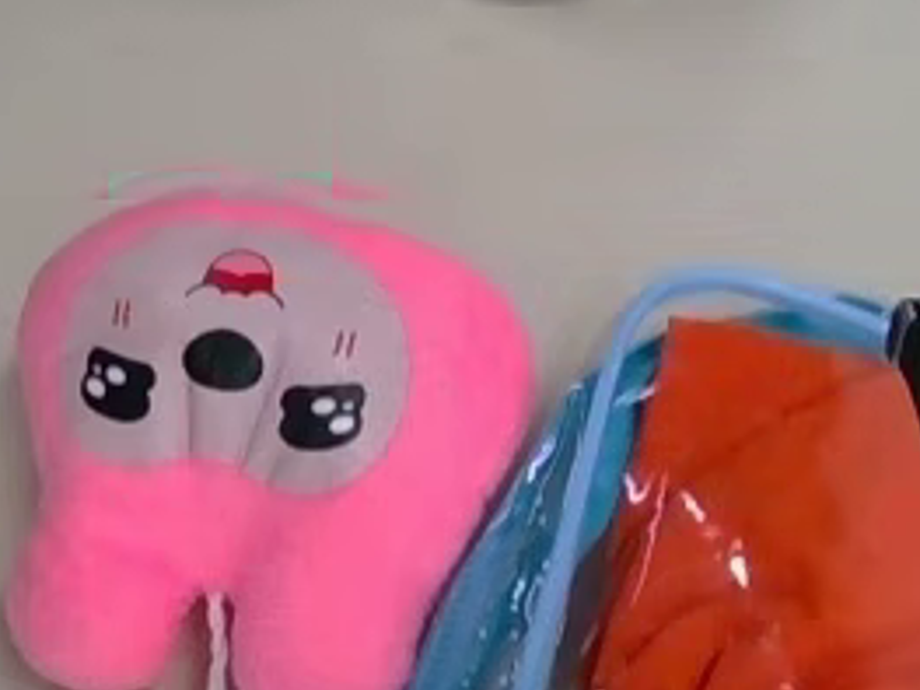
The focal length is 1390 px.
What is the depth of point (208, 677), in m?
0.23
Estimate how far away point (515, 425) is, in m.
0.26
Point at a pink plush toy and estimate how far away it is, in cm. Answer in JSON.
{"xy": [274, 394], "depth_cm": 23.4}
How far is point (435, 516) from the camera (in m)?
0.24
